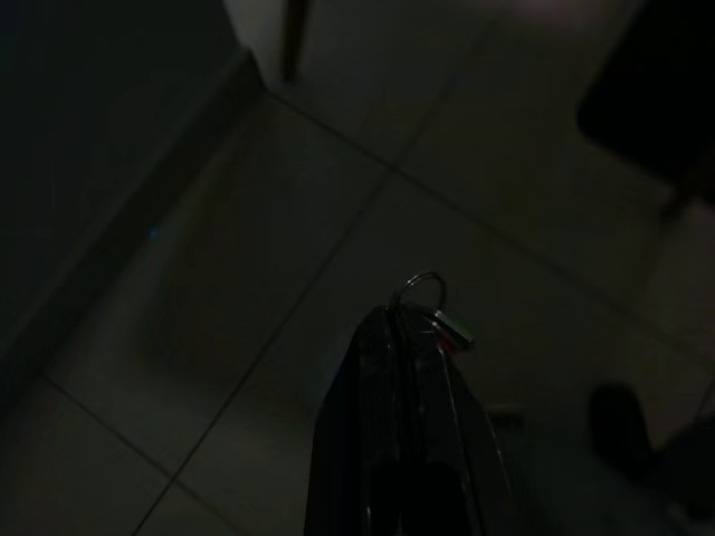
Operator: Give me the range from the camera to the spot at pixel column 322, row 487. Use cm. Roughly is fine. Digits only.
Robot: 7
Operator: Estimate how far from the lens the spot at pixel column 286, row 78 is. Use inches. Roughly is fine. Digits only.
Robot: 31
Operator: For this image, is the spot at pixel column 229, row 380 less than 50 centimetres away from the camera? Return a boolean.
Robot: false
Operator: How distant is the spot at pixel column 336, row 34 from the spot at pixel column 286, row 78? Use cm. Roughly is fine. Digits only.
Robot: 13
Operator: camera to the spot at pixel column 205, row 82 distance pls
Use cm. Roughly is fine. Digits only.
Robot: 61
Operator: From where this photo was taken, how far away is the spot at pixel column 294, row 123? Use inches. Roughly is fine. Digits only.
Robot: 31
